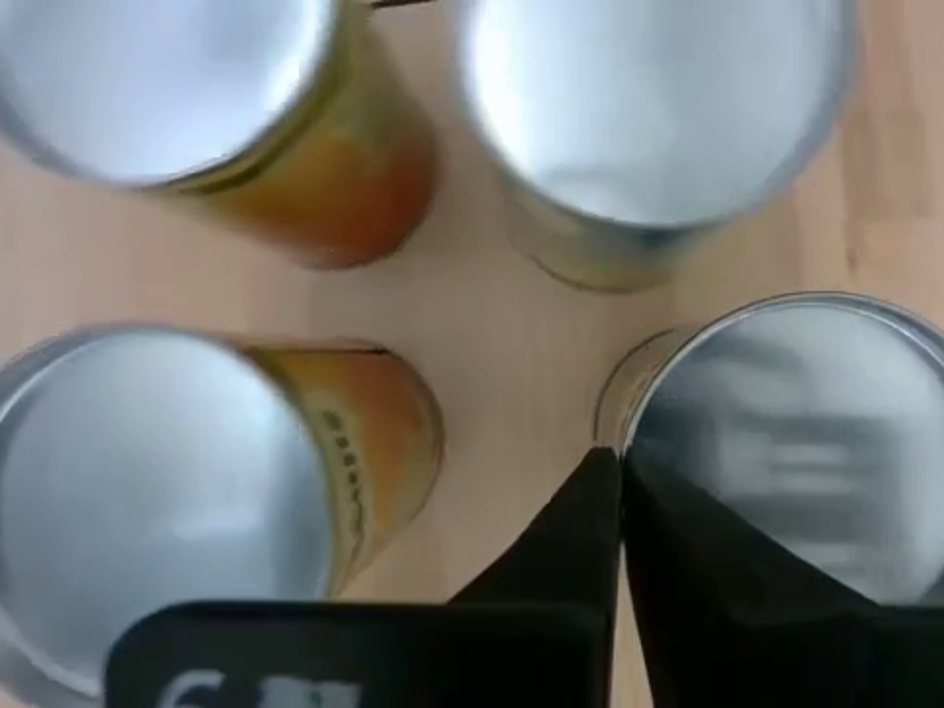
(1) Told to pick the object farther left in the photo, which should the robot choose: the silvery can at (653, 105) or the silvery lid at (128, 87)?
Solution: The silvery lid.
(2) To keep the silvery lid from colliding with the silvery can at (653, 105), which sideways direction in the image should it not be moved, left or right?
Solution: Right.
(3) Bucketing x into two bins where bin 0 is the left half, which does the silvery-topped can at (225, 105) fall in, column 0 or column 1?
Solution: Column 0.
